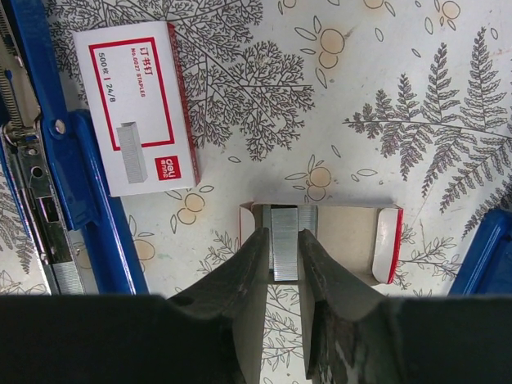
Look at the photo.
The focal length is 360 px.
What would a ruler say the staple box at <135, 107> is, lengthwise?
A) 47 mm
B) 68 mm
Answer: B
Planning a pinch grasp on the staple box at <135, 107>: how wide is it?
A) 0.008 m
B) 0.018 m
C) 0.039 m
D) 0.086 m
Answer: C
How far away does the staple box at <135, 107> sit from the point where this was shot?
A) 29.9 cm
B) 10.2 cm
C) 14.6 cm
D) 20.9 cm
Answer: C
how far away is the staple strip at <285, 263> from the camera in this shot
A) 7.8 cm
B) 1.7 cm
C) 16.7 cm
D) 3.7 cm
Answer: C
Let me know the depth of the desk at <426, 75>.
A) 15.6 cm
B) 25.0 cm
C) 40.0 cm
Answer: A
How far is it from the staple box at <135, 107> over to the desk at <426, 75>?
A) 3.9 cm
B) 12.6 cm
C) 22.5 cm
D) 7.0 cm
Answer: B
